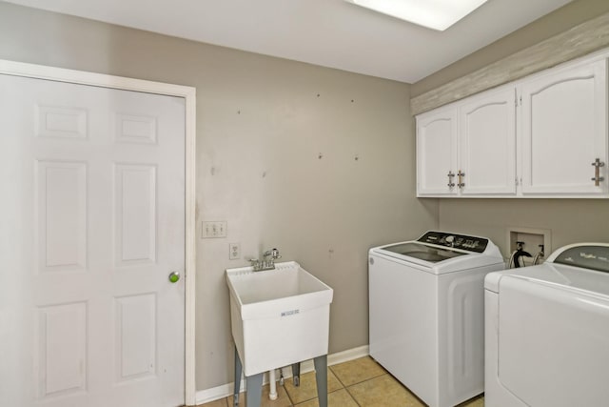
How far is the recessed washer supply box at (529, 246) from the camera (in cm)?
187.3
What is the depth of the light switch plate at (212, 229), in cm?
182.7
